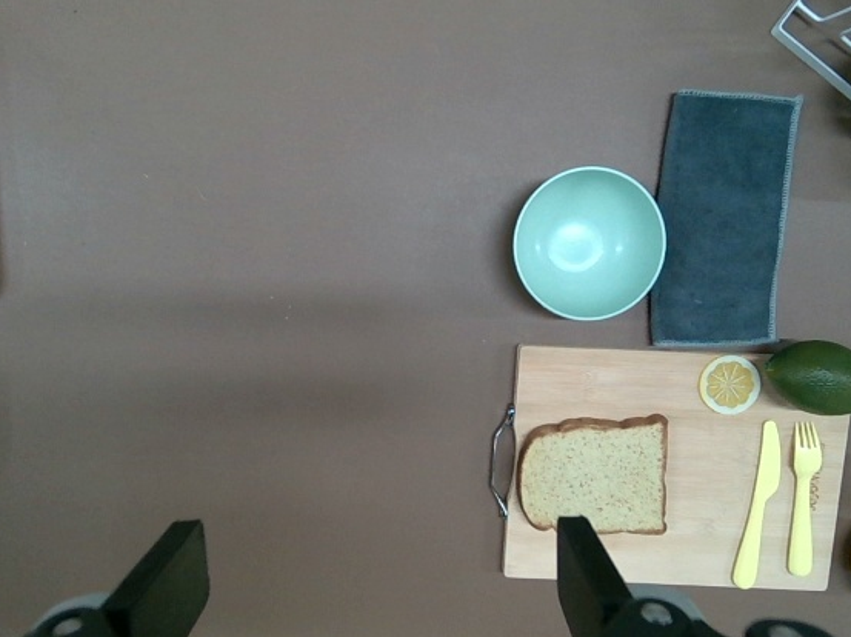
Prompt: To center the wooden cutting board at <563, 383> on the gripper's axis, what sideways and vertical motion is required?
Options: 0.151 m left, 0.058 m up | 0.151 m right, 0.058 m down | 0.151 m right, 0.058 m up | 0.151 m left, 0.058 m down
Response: 0.151 m right, 0.058 m down

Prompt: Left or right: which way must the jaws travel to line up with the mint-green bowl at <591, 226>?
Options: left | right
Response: right

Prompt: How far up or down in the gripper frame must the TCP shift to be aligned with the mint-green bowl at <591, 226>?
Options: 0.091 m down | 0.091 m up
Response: 0.091 m up

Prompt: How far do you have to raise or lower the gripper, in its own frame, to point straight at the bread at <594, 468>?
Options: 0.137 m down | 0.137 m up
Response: 0.137 m down

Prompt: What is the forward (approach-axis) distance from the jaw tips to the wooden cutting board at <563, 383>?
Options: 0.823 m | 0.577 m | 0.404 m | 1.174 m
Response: 0.404 m

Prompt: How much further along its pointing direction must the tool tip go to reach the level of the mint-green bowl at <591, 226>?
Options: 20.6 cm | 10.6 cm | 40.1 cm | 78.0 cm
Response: 40.1 cm

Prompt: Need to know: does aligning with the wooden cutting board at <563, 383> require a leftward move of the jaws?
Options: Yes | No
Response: No

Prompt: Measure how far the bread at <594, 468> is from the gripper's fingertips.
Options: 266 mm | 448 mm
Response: 448 mm

